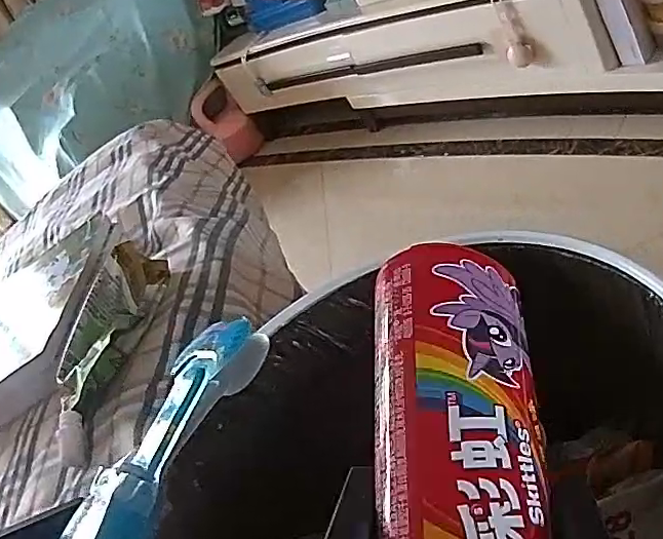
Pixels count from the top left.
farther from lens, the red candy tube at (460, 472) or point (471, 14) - Point (471, 14)
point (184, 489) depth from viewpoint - 0.215 m
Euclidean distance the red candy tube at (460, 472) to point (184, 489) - 0.149 m
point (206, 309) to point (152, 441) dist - 0.207 m
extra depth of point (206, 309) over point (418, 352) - 0.242 m
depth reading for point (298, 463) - 0.242 m
